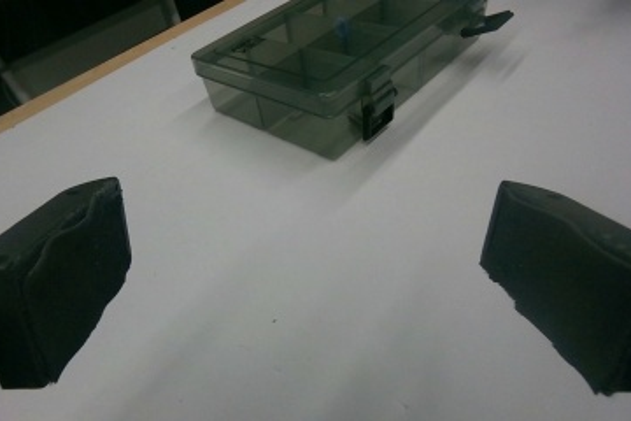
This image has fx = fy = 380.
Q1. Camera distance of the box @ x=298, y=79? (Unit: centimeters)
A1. 22.6 cm

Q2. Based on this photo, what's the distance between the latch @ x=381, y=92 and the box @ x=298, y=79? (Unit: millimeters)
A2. 49 mm

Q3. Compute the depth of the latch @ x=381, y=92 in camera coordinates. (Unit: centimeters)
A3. 22.4 cm

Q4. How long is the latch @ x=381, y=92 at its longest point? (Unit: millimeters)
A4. 41 mm

